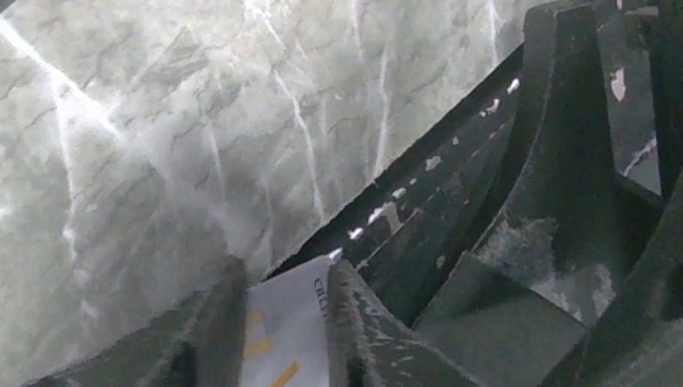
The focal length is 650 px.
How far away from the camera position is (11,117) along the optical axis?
117 millimetres

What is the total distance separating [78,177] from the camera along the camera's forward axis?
0.127 m

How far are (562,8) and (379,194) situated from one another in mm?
65

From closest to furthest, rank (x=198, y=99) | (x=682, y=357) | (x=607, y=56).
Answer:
(x=682, y=357) → (x=198, y=99) → (x=607, y=56)

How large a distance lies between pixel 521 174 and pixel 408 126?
0.109ft

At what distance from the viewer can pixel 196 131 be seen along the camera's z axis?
5.53 inches

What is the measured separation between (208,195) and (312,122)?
32 mm

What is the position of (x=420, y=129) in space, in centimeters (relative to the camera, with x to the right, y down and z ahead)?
(2.2, -1.8, 18.1)

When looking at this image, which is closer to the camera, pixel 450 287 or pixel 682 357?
pixel 682 357

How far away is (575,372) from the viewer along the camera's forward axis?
0.381 feet

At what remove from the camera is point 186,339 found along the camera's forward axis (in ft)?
0.303

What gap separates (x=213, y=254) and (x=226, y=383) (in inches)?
1.29

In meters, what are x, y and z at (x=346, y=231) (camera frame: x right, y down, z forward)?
(0.001, 0.010, 0.171)

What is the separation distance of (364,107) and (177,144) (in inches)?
2.05

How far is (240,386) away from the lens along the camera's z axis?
154 mm

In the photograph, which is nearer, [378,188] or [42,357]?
[42,357]

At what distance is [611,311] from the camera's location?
11.4cm

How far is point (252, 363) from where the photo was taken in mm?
156

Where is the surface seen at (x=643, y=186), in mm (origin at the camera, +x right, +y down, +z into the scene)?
(81, -2, 177)

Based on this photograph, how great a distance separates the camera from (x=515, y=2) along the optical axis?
19.8 centimetres

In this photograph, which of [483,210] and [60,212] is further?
[483,210]

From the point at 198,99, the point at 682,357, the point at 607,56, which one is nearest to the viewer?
the point at 682,357

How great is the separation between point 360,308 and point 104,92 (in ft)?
0.219
